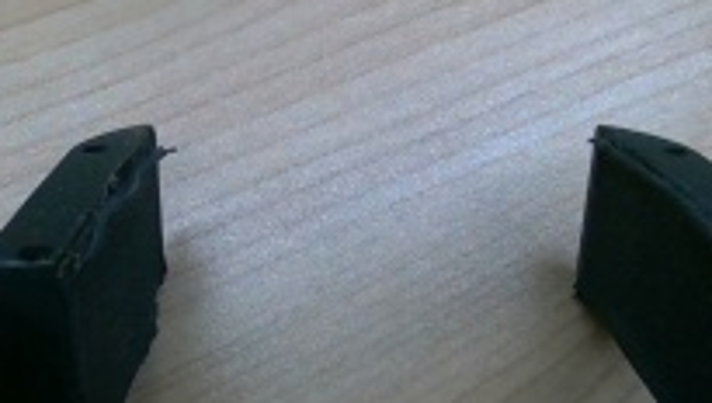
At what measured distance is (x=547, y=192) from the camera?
11.9cm

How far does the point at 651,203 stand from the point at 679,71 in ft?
0.20

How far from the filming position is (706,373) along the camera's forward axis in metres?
0.07

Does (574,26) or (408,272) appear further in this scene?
(574,26)

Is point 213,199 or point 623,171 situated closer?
point 623,171

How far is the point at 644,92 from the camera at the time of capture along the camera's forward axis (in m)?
0.13

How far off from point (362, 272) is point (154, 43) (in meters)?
0.05

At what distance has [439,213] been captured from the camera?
0.12 metres

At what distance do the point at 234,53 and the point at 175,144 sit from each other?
0.064ft

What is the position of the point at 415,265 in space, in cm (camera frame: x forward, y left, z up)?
(11.2, -0.8, -0.9)

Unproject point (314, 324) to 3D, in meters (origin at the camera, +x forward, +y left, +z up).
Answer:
(0.107, 0.006, -0.017)

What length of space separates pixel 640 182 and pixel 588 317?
0.03m

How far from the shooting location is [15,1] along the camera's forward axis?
0.414 ft

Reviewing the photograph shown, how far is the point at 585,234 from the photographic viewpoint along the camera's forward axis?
0.10 m

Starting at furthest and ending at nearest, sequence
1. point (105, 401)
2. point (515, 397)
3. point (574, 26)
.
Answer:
point (574, 26) → point (515, 397) → point (105, 401)

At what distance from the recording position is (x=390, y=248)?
4.43 inches

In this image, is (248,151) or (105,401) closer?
(105,401)

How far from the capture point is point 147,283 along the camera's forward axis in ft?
0.29

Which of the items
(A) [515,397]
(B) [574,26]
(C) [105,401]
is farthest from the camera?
(B) [574,26]

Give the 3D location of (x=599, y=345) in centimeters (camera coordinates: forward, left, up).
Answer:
(10.9, -3.3, -2.0)

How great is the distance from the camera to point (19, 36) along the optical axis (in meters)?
0.12

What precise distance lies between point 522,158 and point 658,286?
44mm

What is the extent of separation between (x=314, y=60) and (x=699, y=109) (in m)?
0.06
